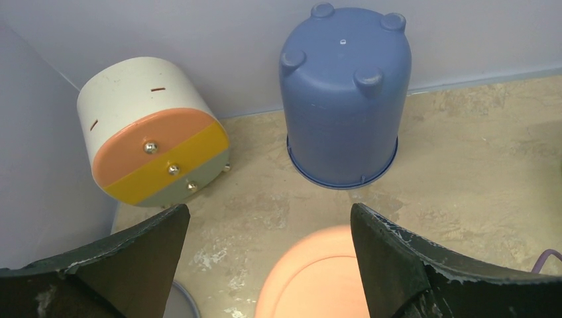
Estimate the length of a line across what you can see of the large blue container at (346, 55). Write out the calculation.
Real span ≈ 19.4 cm
Edges: (281, 88), (403, 106)
Span in the image = √((403 - 281)² + (106 - 88)²) = 123 px
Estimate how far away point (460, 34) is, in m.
0.570
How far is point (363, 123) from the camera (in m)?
0.423
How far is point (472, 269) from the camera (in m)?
0.066
